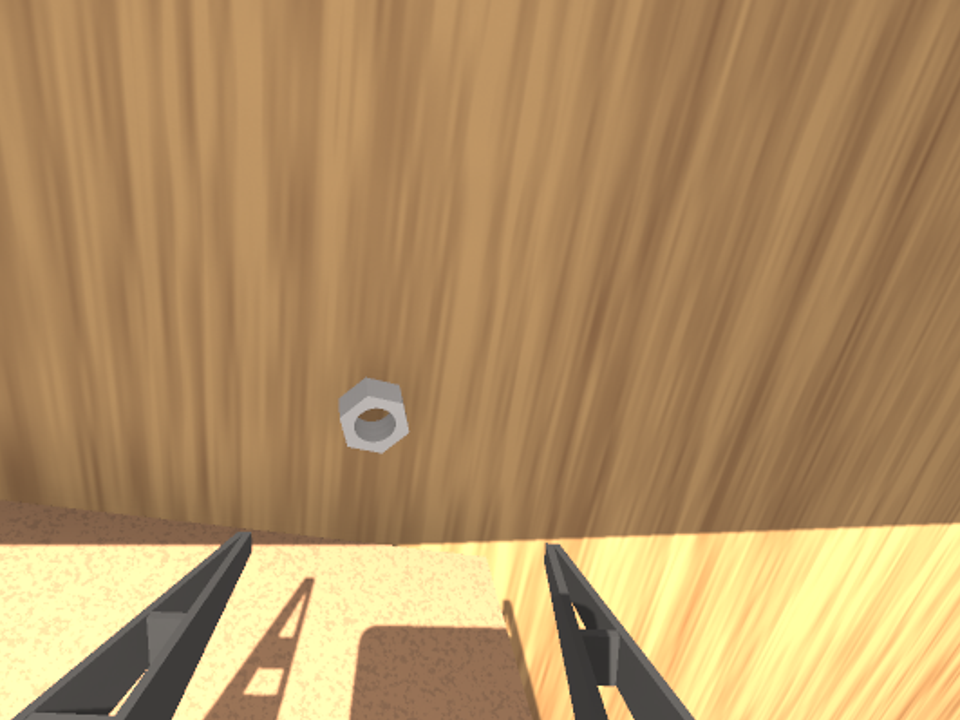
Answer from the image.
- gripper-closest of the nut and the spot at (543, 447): The nut.
